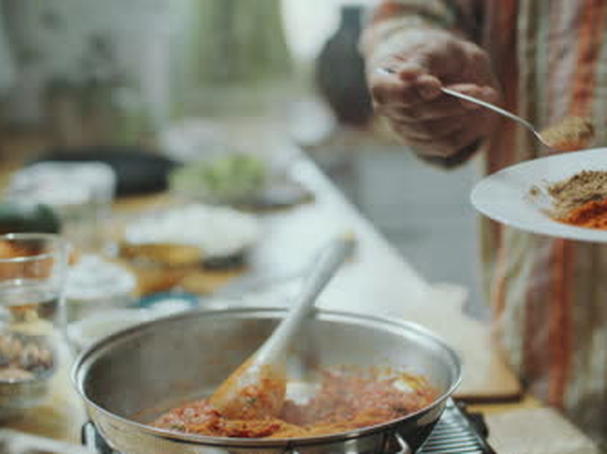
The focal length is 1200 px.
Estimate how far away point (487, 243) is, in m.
1.295
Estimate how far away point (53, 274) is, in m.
1.084
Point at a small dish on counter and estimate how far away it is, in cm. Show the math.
Location: (195, 234)
Opposite edges: (124, 234), (257, 234)
Size in pixels = 257 - 124 = 133 px
Real size: about 17.7 cm
Distance = focal length * real size / size in pixels = 1200 * 17.7 / 133 = 159.7 cm
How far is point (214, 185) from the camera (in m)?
1.884
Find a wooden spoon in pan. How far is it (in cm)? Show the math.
Location: (272, 352)
Opposite edges: (234, 418), (349, 234)
Size in pixels = sqrt((349 - 234)^2 + (418 - 234)^2) = 217 px
Real size: about 16.4 cm
Distance = focal length * real size / size in pixels = 1200 * 16.4 / 217 = 90.7 cm
